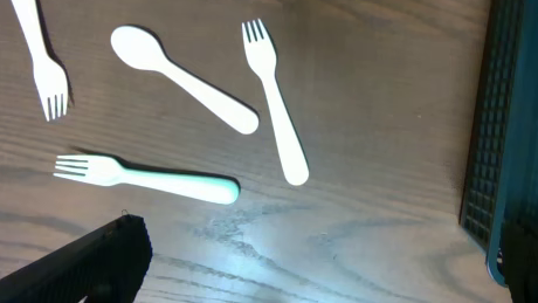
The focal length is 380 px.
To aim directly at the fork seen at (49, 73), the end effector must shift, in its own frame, down.
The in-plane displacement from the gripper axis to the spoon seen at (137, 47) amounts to 171 millimetres left and 37 millimetres down.
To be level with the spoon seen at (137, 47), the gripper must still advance 267 millimetres.
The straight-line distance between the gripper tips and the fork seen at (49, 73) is 357 millimetres.
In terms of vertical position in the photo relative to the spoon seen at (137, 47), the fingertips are further down.
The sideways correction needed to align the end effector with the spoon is 171 millimetres left.
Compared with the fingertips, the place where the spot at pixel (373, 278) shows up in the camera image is lower.
